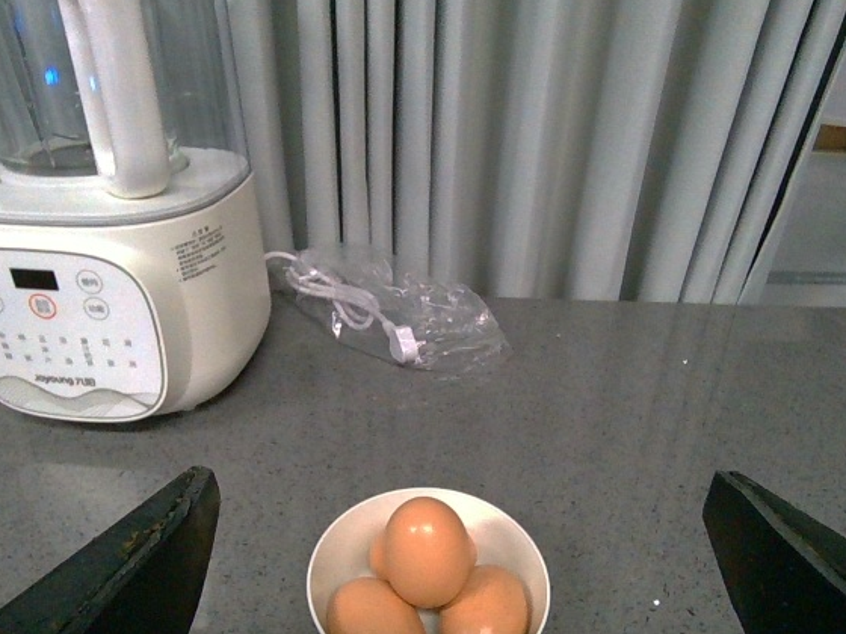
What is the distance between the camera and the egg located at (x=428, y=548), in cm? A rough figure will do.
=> 27 centimeters
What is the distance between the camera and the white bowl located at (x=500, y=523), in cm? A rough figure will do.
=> 33 centimeters
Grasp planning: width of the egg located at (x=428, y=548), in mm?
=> 46 millimeters
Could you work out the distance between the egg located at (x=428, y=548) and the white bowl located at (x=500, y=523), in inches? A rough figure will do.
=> 3 inches
